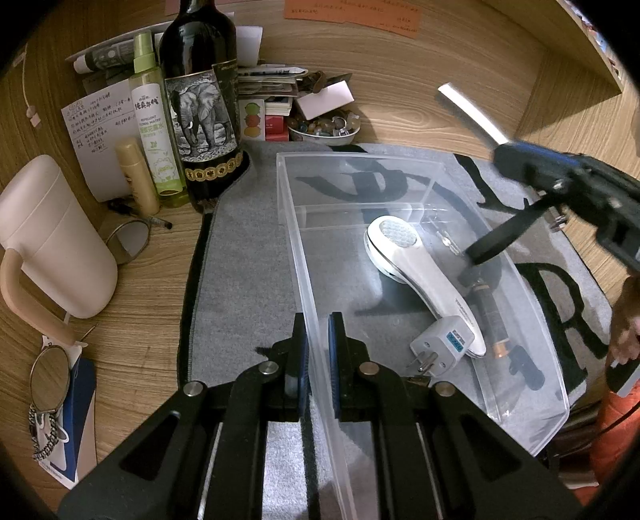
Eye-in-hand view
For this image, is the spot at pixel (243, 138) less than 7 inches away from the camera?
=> no
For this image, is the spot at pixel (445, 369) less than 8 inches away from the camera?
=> yes
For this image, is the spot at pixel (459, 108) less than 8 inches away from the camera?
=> yes
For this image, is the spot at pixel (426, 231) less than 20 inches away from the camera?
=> yes
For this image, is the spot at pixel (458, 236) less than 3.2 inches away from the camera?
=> no
